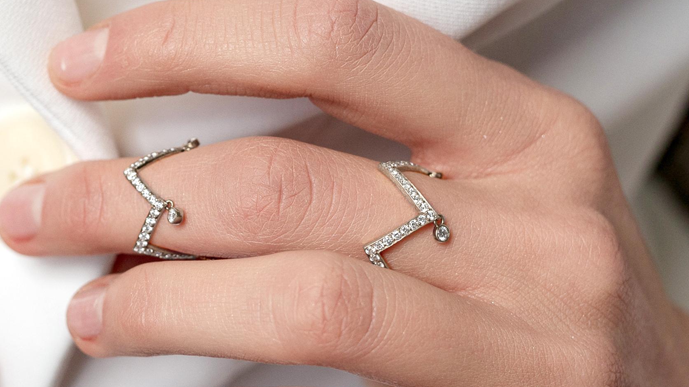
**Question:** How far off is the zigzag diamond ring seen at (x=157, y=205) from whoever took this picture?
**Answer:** About 15.5 centimetres

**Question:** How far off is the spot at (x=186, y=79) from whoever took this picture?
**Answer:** About 15.7 centimetres

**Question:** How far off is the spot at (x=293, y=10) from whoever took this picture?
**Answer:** About 15.5 centimetres

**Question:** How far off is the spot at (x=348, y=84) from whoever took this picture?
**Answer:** About 15.7 centimetres

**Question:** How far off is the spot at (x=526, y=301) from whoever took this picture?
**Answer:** About 16.0 centimetres

